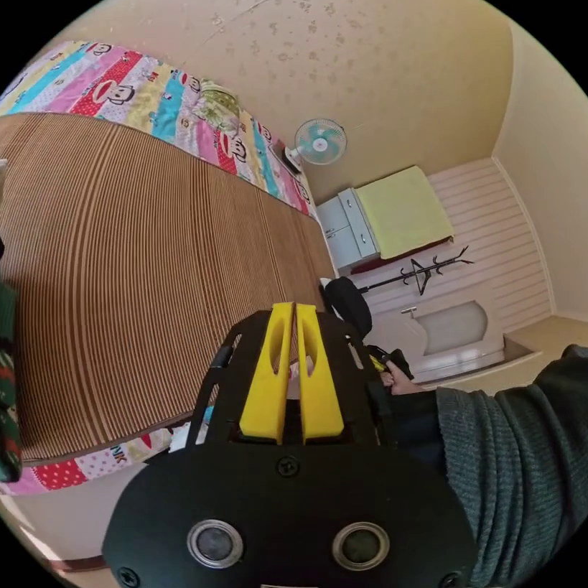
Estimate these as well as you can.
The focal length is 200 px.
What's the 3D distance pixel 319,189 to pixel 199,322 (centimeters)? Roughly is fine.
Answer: 210 centimeters
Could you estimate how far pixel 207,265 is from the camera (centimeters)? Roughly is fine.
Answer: 51 centimeters
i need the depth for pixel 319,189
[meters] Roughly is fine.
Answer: 2.08 meters
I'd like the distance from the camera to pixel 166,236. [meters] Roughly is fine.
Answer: 0.43 meters
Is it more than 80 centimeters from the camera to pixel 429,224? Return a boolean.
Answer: true
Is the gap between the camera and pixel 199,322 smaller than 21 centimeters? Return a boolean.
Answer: false
